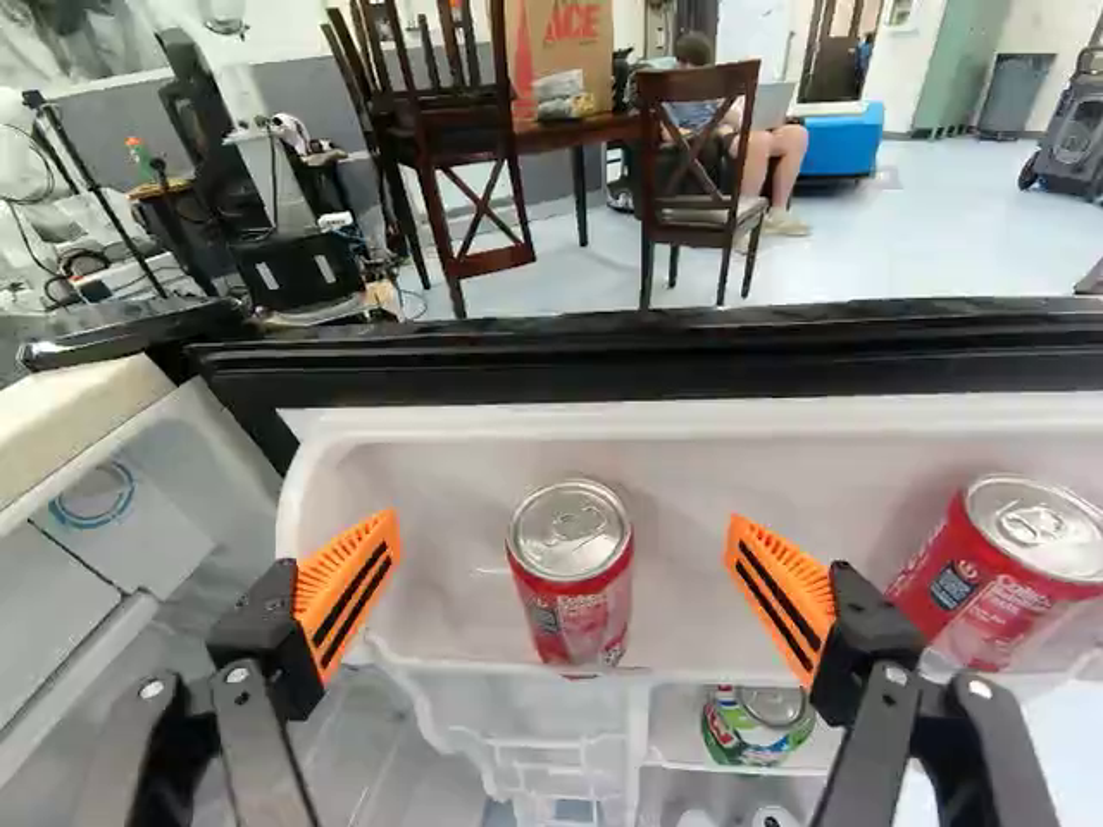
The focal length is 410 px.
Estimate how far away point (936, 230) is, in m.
2.551
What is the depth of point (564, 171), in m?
3.504
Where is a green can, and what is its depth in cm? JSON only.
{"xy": [743, 733], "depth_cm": 27.6}
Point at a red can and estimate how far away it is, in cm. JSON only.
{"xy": [574, 578], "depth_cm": 16.1}
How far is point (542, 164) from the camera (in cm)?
339.0
